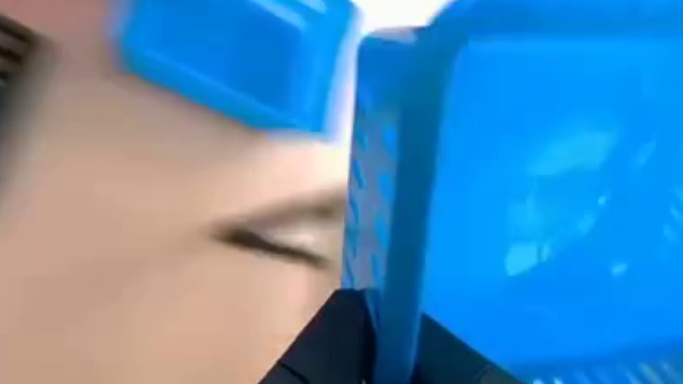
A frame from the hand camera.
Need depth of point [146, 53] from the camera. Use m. approximately 0.366m
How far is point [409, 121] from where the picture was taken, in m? approximately 0.072m
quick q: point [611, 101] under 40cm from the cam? yes
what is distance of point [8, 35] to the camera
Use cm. approximately 35.3cm
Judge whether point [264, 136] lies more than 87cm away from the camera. no
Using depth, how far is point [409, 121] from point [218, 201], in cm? approximately 35.7cm
